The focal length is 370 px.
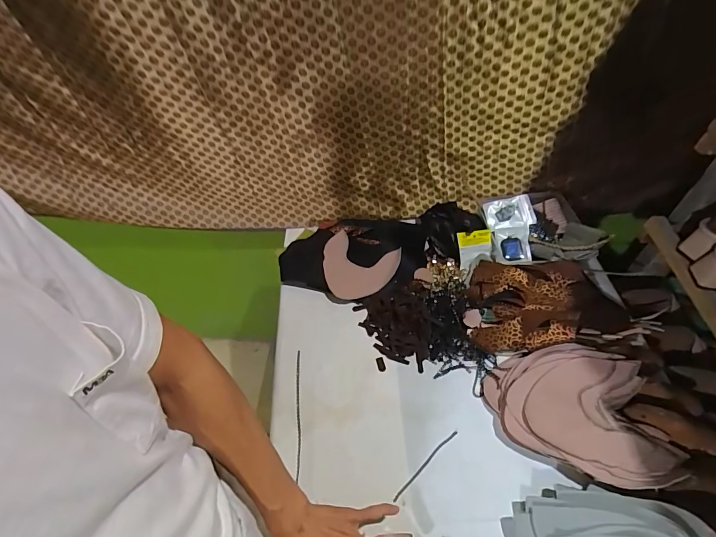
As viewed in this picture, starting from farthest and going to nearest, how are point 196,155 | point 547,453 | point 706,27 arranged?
point 196,155, point 706,27, point 547,453

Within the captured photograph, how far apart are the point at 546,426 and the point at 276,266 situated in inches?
34.33

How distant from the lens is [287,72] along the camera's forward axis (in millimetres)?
747

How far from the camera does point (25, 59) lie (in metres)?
0.731

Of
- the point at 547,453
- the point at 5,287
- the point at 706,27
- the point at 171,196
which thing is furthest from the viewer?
the point at 171,196

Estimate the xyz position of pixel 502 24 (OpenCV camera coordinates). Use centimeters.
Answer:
(25.2, -42.8, 65.5)

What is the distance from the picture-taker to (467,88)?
755 mm

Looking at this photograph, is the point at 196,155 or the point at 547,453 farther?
the point at 196,155

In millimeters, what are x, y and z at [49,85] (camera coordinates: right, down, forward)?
(-636, -377, 773)

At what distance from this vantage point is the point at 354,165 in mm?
899

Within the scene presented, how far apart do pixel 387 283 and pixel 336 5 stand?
1.695 ft

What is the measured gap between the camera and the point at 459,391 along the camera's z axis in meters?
0.655

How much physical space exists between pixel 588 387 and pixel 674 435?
0.129 metres

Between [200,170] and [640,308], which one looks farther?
[200,170]

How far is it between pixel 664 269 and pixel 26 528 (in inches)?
43.22

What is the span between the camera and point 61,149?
89.6 centimetres

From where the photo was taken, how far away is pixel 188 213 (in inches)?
40.45

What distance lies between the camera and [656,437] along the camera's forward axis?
56.7cm

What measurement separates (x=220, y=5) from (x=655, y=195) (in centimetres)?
106.2

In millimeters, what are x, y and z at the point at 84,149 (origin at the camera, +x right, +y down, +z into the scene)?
(-655, -284, 896)

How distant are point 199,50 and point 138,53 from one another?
109 millimetres

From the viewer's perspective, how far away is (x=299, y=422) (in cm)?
63.3

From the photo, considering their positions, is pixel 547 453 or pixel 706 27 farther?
pixel 706 27
